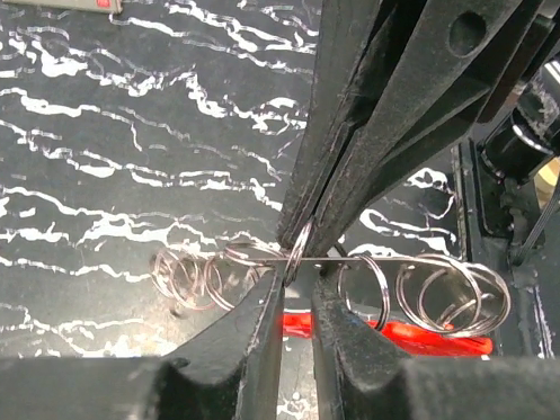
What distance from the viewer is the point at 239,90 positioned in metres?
0.467

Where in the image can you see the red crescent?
[423,338]

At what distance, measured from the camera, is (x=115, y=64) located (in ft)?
1.489

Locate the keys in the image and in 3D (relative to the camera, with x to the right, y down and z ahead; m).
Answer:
(300, 250), at (0.006, 0.013, 0.136)

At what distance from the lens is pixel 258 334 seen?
0.090 m

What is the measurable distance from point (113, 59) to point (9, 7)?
121 millimetres

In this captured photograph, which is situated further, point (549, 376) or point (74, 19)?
point (74, 19)

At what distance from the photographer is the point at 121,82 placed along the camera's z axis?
1.452ft

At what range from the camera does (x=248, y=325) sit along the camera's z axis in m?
0.095

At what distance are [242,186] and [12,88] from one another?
0.750 feet

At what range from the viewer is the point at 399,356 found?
3.02 inches

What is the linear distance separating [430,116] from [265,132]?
321 mm

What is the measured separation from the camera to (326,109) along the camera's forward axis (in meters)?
0.122

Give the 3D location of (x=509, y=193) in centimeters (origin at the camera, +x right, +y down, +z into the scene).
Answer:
(24.1, -1.8, 45.2)

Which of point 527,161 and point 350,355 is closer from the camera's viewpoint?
point 350,355

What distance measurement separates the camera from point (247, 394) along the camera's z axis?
62 millimetres

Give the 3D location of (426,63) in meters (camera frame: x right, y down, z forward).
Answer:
(0.035, -0.035, 0.106)

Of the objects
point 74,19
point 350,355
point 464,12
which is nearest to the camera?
point 350,355

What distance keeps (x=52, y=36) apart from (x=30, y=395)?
510 millimetres
